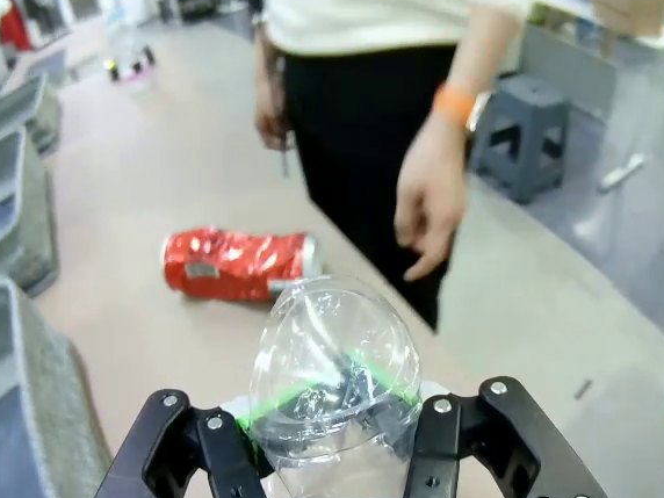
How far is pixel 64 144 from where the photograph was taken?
0.623 meters

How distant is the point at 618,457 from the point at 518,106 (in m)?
1.419

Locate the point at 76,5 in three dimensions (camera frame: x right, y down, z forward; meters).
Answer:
(-3.559, -3.444, 4.501)

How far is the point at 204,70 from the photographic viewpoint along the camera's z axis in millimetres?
3112

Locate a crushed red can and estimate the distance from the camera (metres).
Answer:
(240, 262), 0.322 metres

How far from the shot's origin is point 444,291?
1449 mm

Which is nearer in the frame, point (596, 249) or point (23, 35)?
point (596, 249)

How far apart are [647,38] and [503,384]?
68.33 inches

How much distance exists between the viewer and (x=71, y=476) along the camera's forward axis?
19.4 cm

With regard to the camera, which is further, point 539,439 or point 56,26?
point 56,26

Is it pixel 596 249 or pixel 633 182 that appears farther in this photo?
pixel 633 182

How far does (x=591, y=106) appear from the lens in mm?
2398

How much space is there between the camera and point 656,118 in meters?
2.276

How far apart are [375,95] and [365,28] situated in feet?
0.283

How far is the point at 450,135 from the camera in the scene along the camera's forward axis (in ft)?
1.362

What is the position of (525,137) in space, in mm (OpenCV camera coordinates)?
(839, -484, 1682)

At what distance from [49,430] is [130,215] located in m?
0.296

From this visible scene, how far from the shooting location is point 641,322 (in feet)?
4.096

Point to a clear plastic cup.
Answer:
(334, 365)
